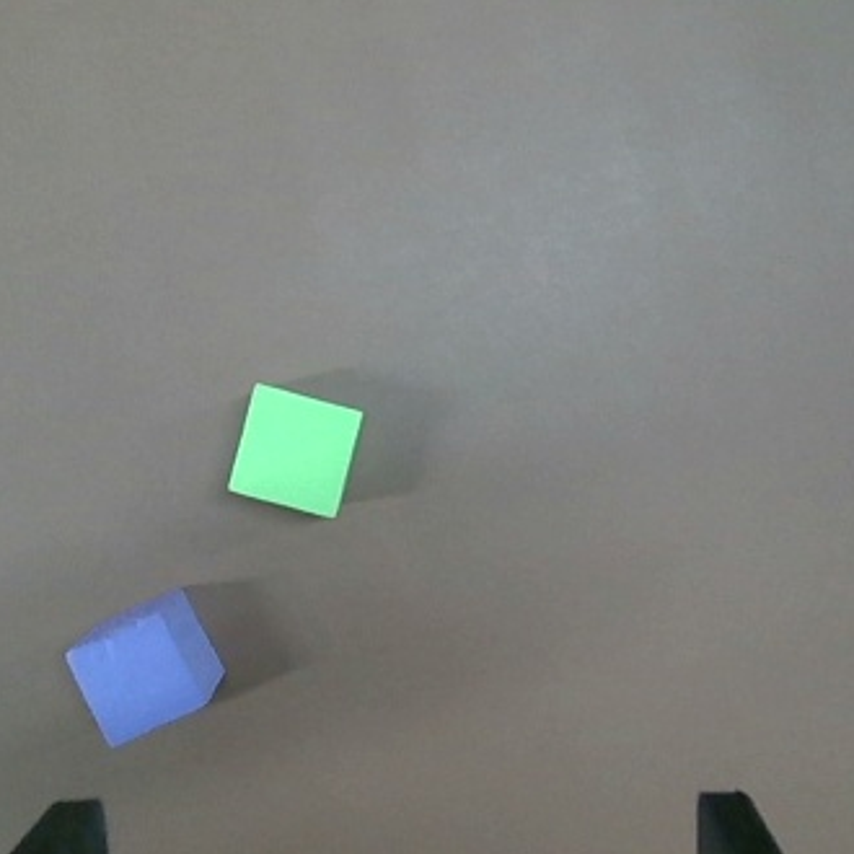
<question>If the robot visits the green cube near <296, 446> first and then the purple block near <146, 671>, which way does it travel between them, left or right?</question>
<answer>left</answer>
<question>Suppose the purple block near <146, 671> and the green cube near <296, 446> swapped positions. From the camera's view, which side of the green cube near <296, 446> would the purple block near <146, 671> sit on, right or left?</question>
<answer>right</answer>
